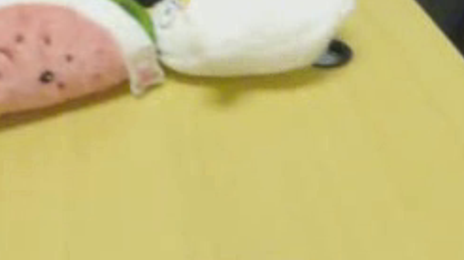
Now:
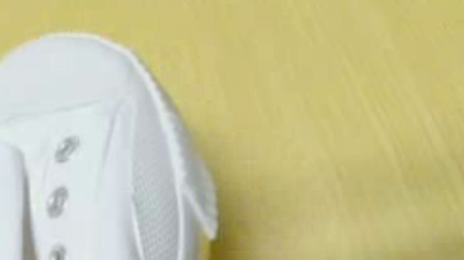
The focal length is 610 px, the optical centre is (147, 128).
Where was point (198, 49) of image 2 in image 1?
[293, 248]
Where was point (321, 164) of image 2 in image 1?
out of view
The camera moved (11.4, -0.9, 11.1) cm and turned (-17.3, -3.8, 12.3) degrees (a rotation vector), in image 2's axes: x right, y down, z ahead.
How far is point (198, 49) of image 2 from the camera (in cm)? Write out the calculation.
In image 1: (293, 248)
Lens distortion: too large to triangulate
Depth by eye ≈ 32.3 cm
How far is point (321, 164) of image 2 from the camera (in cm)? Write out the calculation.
In image 1: out of view, so can't triangulate
Depth by eye ≈ 26.3 cm
